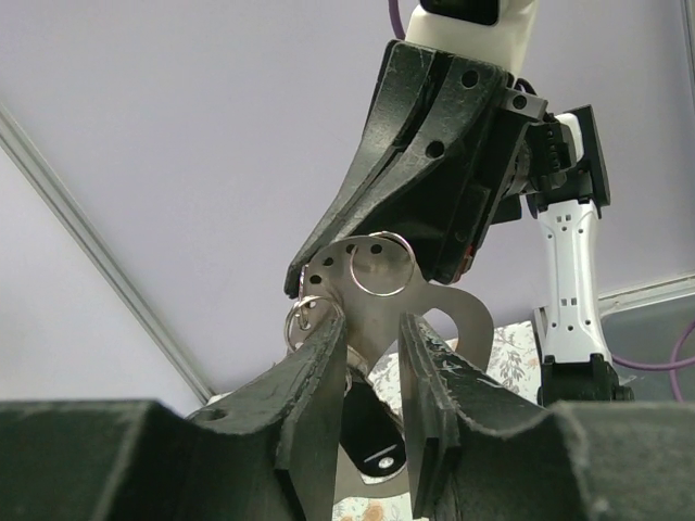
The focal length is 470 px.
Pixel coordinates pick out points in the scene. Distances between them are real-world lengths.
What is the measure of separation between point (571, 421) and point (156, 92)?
834mm

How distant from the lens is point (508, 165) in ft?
0.679

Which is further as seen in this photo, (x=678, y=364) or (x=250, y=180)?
(x=250, y=180)

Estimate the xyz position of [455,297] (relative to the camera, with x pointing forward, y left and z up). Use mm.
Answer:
(174, -41, -14)

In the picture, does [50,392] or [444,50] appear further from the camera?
[50,392]

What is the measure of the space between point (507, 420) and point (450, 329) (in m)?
0.712

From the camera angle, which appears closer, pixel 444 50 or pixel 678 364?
pixel 444 50

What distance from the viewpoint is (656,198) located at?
0.654 meters

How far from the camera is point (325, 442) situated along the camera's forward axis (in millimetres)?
100

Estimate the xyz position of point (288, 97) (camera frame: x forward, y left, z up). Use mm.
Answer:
(711, 88, 246)

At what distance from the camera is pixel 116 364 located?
0.901 meters

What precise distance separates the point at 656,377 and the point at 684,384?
0.109ft

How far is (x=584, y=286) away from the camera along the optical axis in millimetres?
484

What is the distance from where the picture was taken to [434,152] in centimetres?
19.1

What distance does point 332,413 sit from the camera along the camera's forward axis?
4.54 inches

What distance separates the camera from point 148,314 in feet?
3.204

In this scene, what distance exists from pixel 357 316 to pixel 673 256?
720 mm

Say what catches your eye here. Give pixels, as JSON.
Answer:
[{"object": "dark-headed key", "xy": [383, 434]}, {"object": "keyring", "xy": [383, 264]}, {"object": "flat silvery key", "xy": [392, 309]}, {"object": "small ring", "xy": [307, 318]}]
